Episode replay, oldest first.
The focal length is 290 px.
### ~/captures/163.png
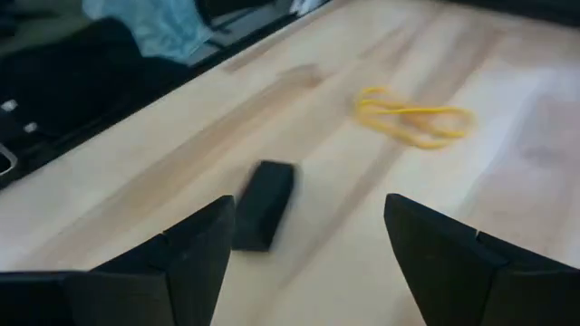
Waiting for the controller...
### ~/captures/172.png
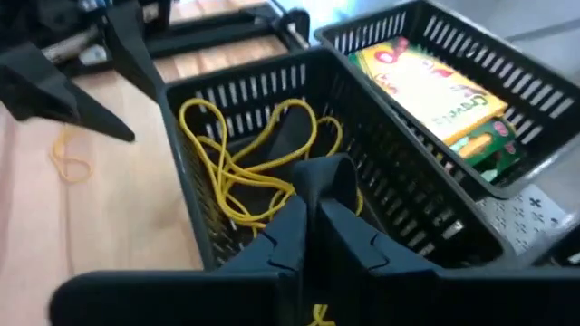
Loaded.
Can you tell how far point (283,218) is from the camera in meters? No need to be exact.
0.08m.
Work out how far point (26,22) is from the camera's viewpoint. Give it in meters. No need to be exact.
0.18m.
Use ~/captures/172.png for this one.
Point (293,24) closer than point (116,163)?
No.
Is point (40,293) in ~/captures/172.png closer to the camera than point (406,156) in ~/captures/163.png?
No.
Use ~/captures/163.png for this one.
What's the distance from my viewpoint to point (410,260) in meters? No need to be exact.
0.09m.
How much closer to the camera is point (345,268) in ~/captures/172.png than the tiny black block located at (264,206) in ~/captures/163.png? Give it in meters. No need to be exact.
0.07m.
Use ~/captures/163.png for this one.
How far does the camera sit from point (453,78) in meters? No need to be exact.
0.23m.
